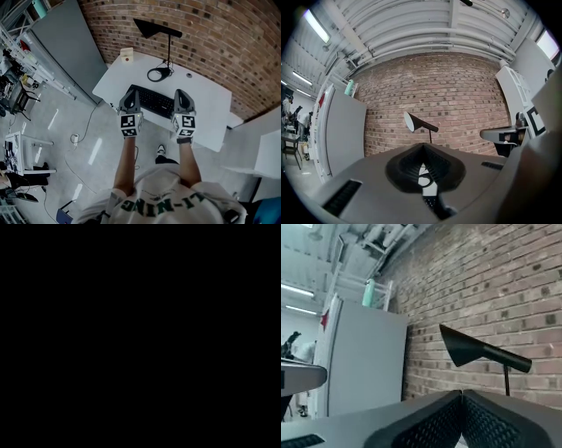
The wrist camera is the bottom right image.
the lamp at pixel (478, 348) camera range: 0.448 m
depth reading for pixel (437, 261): 1.134 m
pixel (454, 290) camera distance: 0.919 m
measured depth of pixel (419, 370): 1.102 m
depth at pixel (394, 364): 1.131 m
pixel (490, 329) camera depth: 0.664 m
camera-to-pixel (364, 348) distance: 1.023 m
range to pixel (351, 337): 0.982 m
